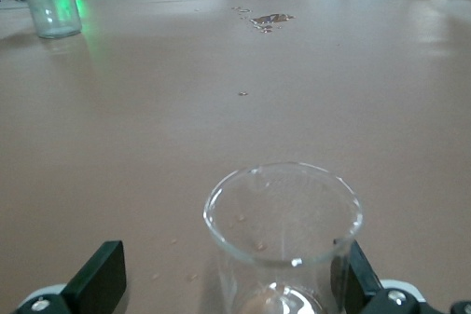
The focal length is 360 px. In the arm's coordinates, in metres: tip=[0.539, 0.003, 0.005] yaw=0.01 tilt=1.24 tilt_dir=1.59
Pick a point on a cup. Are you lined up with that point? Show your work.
Cup: at (282, 241)
Going straight down, the gripper lands at: (232, 252)
Error right in the image ≈ 0.024 m
Error up in the image ≈ 0.013 m
Image right, in the arm's axes = (cos(yaw), sin(yaw)) = (cos(0.01), sin(0.01)) = (1.000, 0.010)
Image up, in the arm's axes = (-sin(yaw), cos(yaw)) = (-0.010, 1.000)
Move = error right × image right + error up × image up = 0.024 × (1.000, 0.010) + 0.013 × (-0.010, 1.000) = (0.024, 0.013) m
New position = tip + move = (0.539, 0.003) + (0.024, 0.013) = (0.563, 0.016) m
Distance to move = √(0.024² + 0.013²) = 0.027 m
Lined up (within 0.02 m)? 0.027 ≥ 0.02, so no
